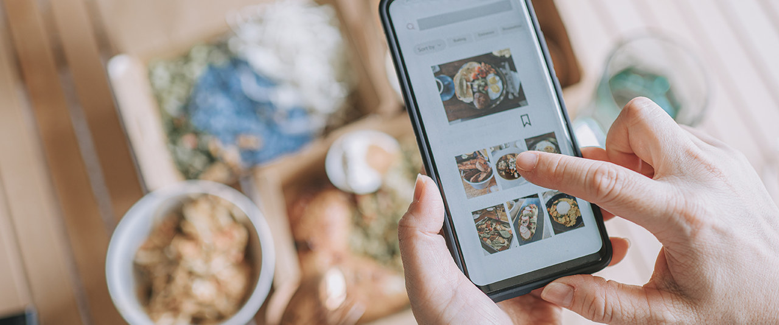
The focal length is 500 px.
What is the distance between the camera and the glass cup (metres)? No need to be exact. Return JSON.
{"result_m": 0.36}

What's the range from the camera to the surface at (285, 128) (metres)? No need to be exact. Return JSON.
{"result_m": 0.39}

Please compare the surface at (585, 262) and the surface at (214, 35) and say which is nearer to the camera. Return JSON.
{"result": "surface at (585, 262)"}

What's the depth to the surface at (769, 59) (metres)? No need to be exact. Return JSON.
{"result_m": 0.42}

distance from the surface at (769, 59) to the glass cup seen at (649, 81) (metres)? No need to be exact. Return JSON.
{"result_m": 0.14}

